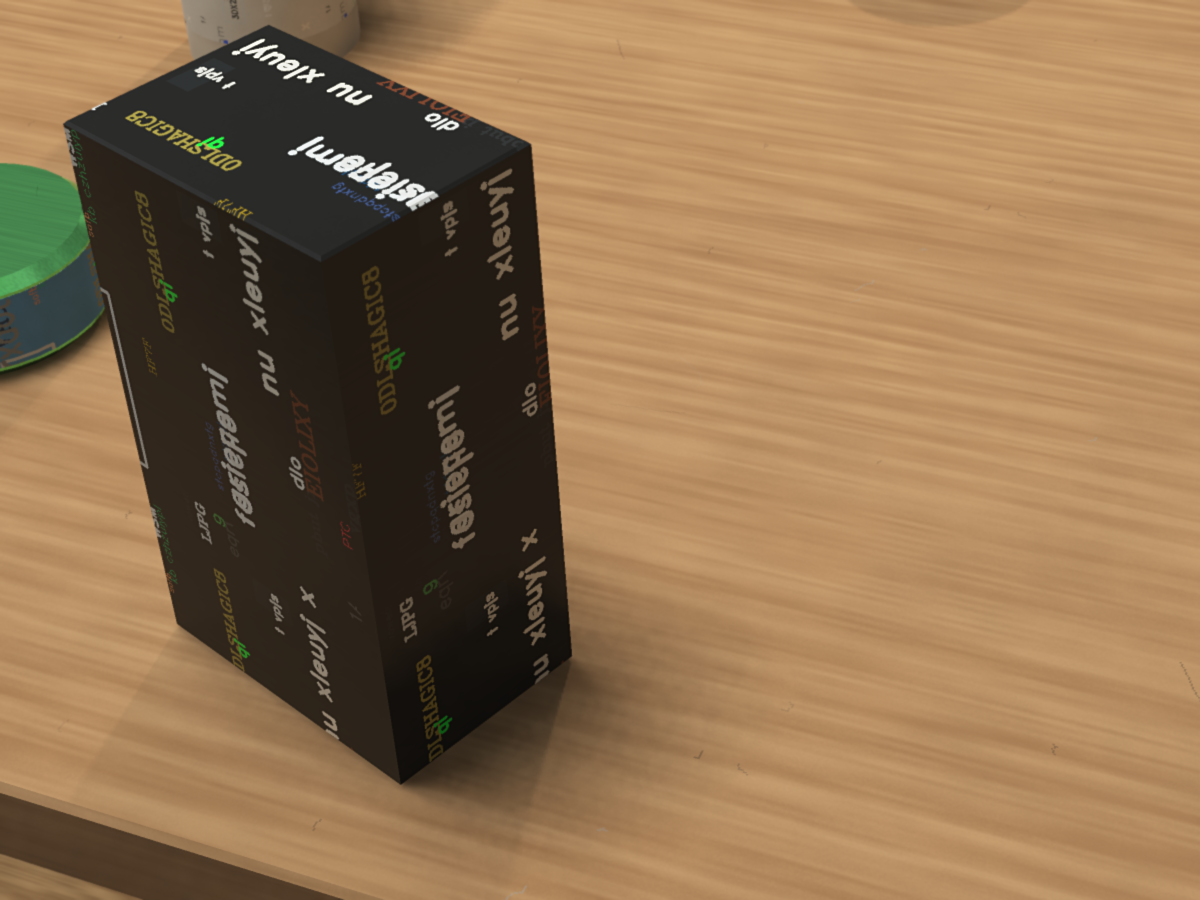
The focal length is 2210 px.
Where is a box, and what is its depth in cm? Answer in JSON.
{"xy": [336, 385], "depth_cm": 48.4}
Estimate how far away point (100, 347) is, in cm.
72.2
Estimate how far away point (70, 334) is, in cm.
71.7
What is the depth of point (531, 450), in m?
0.54
